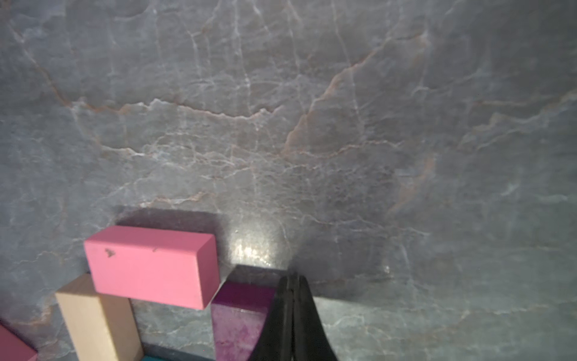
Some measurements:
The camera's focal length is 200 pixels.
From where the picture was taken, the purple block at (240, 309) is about 9 cm away.
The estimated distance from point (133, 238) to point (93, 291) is 4 cm.
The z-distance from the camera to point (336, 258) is 9 cm.
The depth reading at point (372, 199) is 8 cm.
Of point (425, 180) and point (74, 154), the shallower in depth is point (425, 180).
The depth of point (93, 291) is 11 cm.
